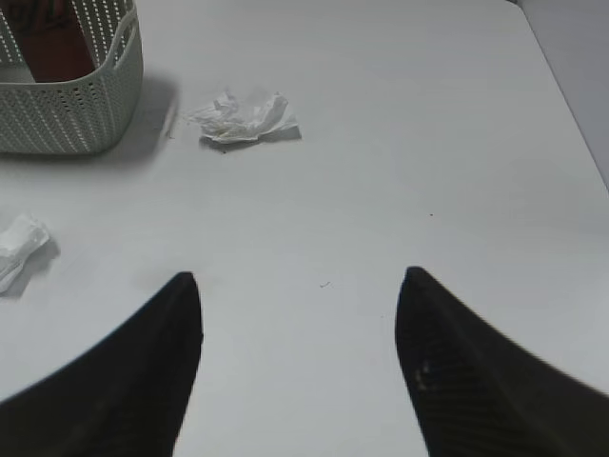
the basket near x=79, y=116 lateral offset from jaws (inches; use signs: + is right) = -6.8
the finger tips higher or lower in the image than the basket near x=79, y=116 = lower
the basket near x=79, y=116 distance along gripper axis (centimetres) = 27.9
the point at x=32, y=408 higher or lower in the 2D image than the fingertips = lower
